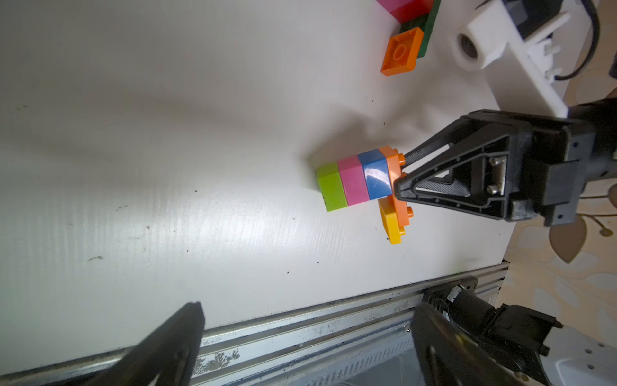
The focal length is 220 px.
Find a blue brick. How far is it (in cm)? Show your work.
Position in the image: (373, 161)
Edges: (370, 150), (382, 196)
Size in the image = √((382 − 370)² + (196 − 150)²) = 48 px
Physical size ≈ 4.0 cm
Distance from the camera = focal length × physical size / size in the image = 220 × 4.0 / 48 = 18.3 cm
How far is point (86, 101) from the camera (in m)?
0.12
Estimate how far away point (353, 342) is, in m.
0.30
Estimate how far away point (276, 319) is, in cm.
22.7
